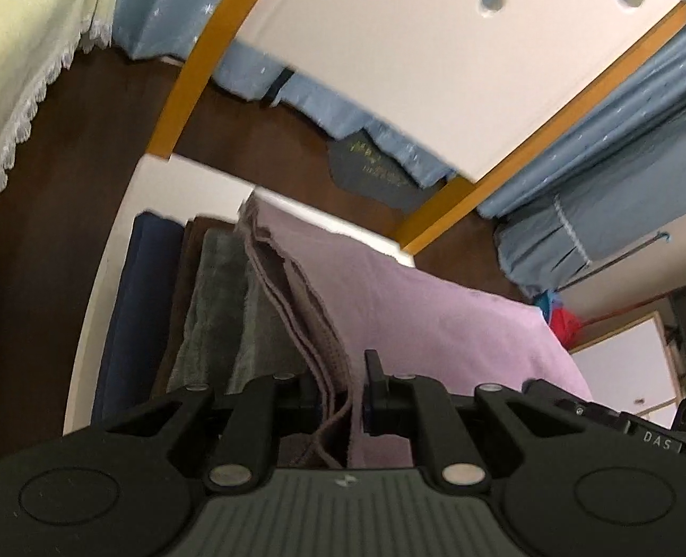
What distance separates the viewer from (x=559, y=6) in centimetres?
26.1

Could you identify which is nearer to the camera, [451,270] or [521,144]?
[521,144]

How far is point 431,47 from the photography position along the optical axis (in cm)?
30.5

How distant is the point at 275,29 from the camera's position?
0.28 meters

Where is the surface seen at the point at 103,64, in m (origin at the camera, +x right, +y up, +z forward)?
(-0.631, 0.551, 0.787)

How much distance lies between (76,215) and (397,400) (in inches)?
30.18

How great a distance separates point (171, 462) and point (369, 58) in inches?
13.40

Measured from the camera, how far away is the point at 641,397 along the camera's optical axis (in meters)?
1.29

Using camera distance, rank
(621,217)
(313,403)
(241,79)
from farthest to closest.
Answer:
(621,217) > (241,79) > (313,403)

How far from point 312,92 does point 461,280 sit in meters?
0.86

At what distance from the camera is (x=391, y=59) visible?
313mm

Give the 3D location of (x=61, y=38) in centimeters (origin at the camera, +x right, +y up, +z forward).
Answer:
(-49.7, 41.3, 46.7)

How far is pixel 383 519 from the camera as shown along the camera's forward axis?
51 mm

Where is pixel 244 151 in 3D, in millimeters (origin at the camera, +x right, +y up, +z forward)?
(-267, 339, 1013)

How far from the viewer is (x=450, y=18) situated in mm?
280

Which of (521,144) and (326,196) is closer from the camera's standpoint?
(521,144)

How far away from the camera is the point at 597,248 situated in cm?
154.2

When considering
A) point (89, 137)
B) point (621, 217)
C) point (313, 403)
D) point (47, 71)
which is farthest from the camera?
point (621, 217)

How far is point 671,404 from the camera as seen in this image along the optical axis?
1.16 meters

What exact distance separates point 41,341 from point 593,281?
2073 mm

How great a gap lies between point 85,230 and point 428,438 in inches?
30.19

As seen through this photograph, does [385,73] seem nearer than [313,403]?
No

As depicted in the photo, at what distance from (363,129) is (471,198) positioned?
106.4cm
